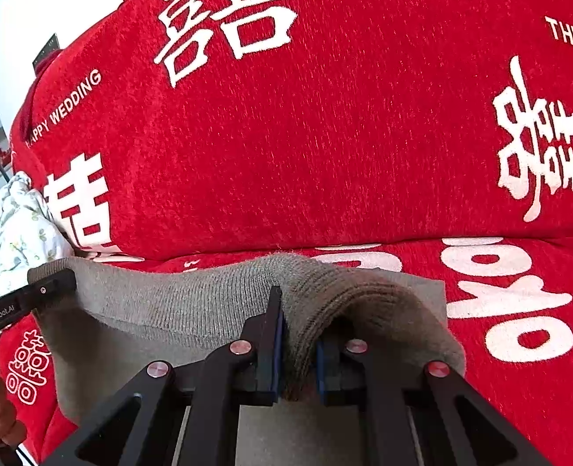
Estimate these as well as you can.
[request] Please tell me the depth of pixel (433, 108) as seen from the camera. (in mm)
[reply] 245 millimetres
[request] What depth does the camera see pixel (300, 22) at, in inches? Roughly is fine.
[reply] 10 inches
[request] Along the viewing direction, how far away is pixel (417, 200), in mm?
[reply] 296 millimetres
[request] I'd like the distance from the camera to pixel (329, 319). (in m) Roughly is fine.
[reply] 0.10 metres
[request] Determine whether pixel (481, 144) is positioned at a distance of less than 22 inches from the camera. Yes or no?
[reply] yes
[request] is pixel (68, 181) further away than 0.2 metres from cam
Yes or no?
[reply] yes
